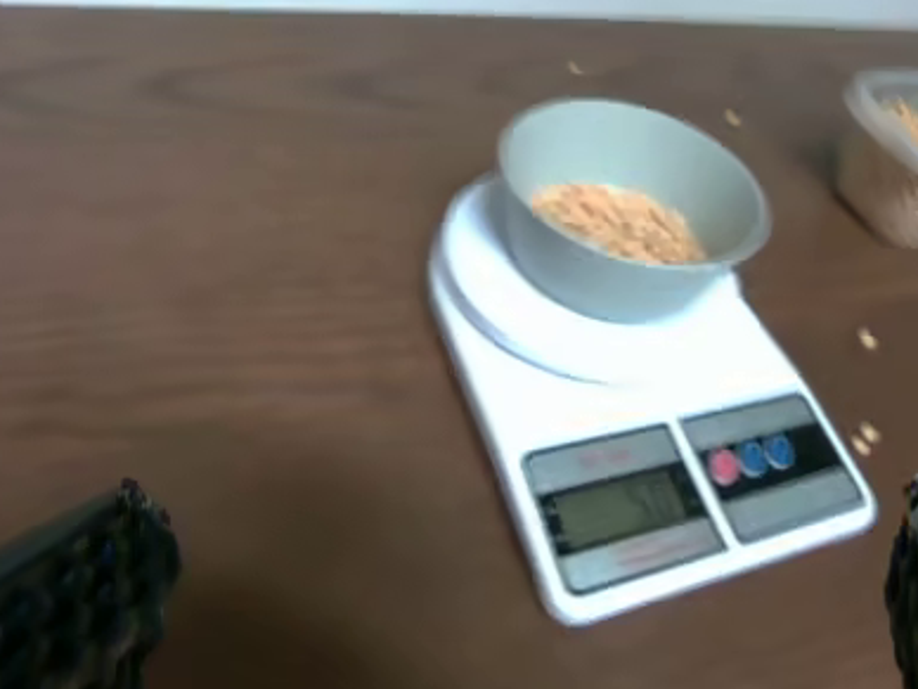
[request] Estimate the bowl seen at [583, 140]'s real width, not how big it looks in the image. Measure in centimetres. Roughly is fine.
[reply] Approximately 12 cm.
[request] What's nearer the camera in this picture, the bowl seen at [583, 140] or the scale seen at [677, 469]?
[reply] The scale.
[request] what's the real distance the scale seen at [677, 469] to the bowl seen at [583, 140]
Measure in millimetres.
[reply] Approximately 162 mm.
